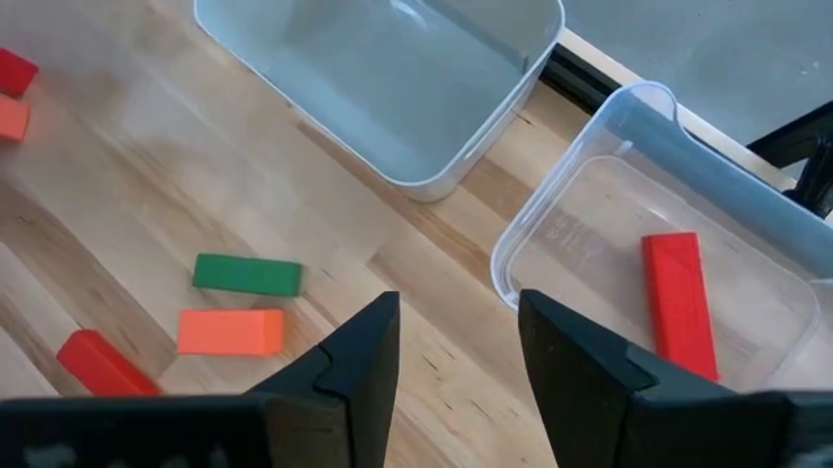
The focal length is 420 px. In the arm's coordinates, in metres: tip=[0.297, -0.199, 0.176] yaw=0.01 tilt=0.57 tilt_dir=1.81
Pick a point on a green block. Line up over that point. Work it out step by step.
Green block: at (264, 277)
Going straight down, the gripper lands at: (477, 314)
Gap right in the picture ≈ -0.148 m
Gap up in the picture ≈ 0.025 m
Picture right, in the arm's axes = (cos(yaw), sin(yaw)) = (cos(0.01), sin(0.01)) = (1.000, 0.010)
Picture up, in the arm's axes = (-sin(yaw), cos(yaw)) = (-0.010, 1.000)
Move = gap right · picture right + gap up · picture up = -0.148 · (1.000, 0.010) + 0.025 · (-0.010, 1.000) = (-0.148, 0.024) m
Target = tip + move = (0.297, -0.199) + (-0.148, 0.024) = (0.149, -0.175) m
Distance to move = √((-0.148)² + 0.024²) = 0.150 m
Lined up before moving (within 0.02 m)? 0.150 ≥ 0.02, so no
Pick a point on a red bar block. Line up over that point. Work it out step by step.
Red bar block: at (18, 70)
Going straight down, the gripper lands at: (477, 314)
Gap right in the picture ≈ -0.373 m
Gap up in the picture ≈ 0.199 m
Picture right, in the arm's axes = (cos(yaw), sin(yaw)) = (cos(0.01), sin(0.01)) = (1.000, 0.010)
Picture up, in the arm's axes = (-sin(yaw), cos(yaw)) = (-0.010, 1.000)
Move = gap right · picture right + gap up · picture up = -0.373 · (1.000, 0.010) + 0.199 · (-0.010, 1.000) = (-0.375, 0.195) m
Target = tip + move = (0.297, -0.199) + (-0.375, 0.195) = (-0.078, -0.004) m
Distance to move = √((-0.375)² + 0.195²) = 0.423 m
Lined up before moving (within 0.02 m)? 0.423 ≥ 0.02, so no
